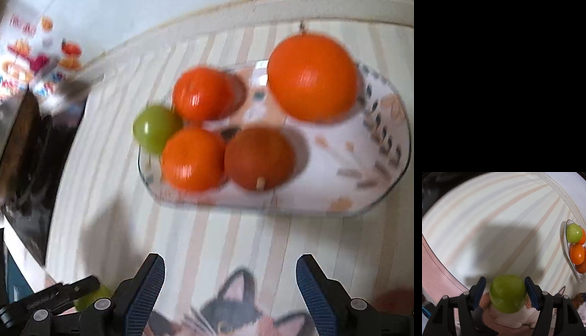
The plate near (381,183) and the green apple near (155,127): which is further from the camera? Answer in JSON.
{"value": "green apple"}

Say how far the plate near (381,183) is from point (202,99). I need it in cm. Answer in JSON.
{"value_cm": 17.3}

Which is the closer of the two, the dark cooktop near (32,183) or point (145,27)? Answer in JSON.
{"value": "point (145,27)"}

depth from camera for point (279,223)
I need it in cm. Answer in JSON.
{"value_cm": 19.3}

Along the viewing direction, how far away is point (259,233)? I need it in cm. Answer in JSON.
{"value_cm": 19.8}

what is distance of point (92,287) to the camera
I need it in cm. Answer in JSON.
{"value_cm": 21.5}

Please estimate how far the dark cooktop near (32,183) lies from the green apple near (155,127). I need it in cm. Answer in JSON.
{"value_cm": 41.3}

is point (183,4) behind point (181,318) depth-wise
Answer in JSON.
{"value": true}

